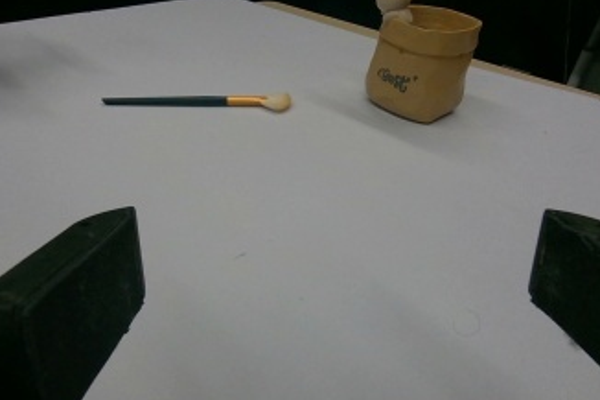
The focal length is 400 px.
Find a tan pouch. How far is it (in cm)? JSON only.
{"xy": [424, 48], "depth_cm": 30.3}
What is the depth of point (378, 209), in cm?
24.8
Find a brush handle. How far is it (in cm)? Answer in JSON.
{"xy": [173, 100], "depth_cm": 35.2}
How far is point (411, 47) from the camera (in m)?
0.309
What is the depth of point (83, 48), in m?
0.457
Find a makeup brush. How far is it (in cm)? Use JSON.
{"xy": [276, 102], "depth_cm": 34.7}
